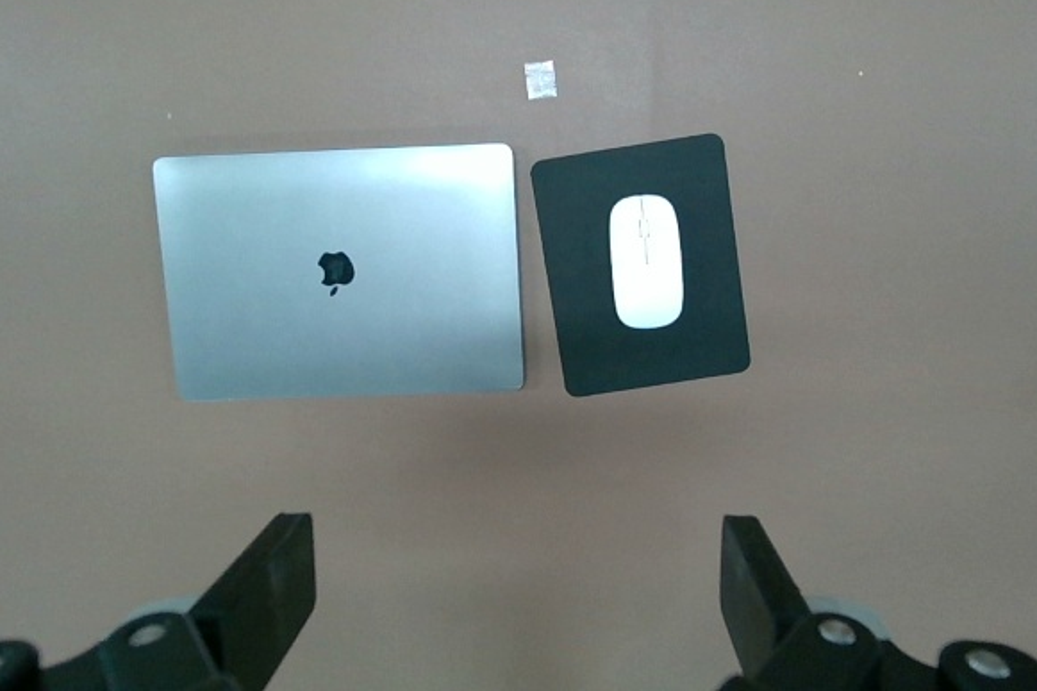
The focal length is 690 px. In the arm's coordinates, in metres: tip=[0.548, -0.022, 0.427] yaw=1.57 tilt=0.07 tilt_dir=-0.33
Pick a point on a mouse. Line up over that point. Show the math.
Mouse: at (647, 258)
Going straight down, the gripper lands at: (562, 265)
Offset right in the picture ≈ 0.072 m
Offset up in the picture ≈ 0.005 m
Picture right, in the arm's axes = (cos(yaw), sin(yaw)) = (cos(1.57), sin(1.57)) = (0.001, 1.000)
Picture up, in the arm's axes = (-sin(yaw), cos(yaw)) = (-1.000, 0.001)
Move = offset right · picture right + offset up · picture up = 0.072 · (0.001, 1.000) + 0.005 · (-1.000, 0.001) = (-0.005, 0.072) m
Target = tip + move = (0.548, -0.022) + (-0.005, 0.072) = (0.543, 0.050) m
Distance to move = √((-0.005)² + 0.072²) = 0.072 m
Already lined up (within 0.02 m)? 0.072 ≥ 0.02, so no
